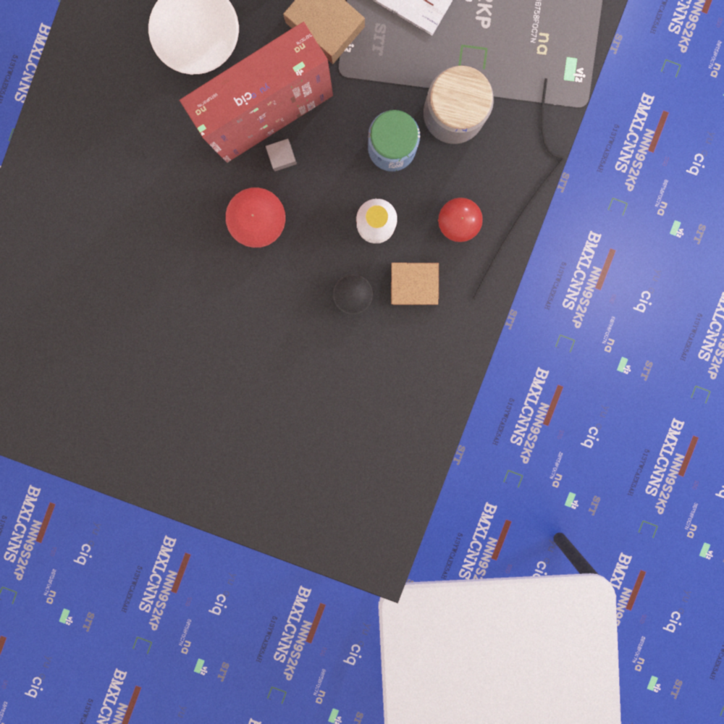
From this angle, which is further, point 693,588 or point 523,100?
point 693,588

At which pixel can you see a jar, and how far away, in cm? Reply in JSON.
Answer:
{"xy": [393, 140], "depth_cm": 160.7}

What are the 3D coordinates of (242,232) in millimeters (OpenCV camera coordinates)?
(-166, -180, 1684)

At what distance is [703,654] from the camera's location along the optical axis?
8.891 feet

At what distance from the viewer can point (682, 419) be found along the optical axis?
268.5cm

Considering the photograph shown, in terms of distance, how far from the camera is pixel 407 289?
1731mm

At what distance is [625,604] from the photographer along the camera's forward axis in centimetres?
270.5

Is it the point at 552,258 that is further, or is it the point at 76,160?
the point at 552,258

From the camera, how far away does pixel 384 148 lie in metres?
1.607

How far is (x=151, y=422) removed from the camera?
5.795 ft

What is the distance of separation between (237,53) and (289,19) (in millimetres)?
105

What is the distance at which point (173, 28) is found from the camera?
1.735 m

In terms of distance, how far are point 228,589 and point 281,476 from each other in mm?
1013

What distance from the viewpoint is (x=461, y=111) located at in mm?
1603

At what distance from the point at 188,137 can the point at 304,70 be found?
321mm

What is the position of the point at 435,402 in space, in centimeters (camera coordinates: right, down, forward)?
(10.7, 6.0, 176.4)

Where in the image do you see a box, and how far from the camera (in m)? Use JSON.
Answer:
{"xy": [414, 283], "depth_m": 1.731}

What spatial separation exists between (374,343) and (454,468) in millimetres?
985
